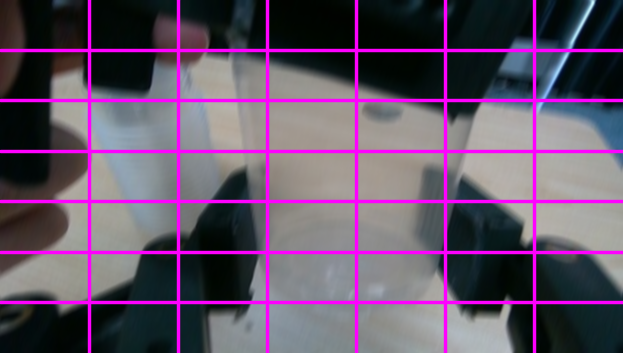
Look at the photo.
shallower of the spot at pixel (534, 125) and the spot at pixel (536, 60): The spot at pixel (534, 125).
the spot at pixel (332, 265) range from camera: 8.4 cm.
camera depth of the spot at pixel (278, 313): 19.5 cm.
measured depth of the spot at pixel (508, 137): 36.3 cm.
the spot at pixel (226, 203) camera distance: 8.6 cm.
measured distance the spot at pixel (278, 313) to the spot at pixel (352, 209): 14.3 cm.
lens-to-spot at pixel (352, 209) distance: 7.8 cm.
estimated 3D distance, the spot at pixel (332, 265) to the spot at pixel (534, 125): 41.1 cm.
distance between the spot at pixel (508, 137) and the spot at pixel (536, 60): 138.5 cm.
